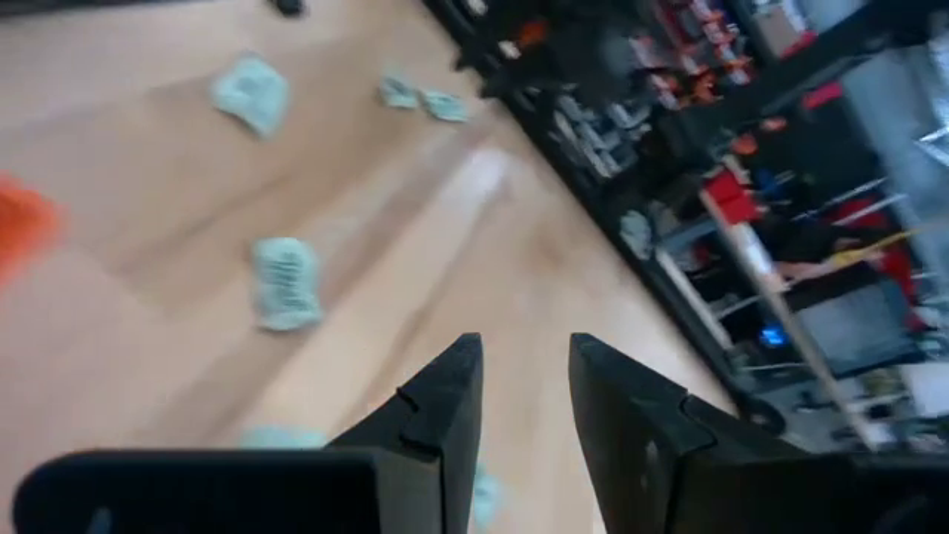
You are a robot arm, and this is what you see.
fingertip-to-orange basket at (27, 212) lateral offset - 13 cm left
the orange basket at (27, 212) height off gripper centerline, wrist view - 3 cm up
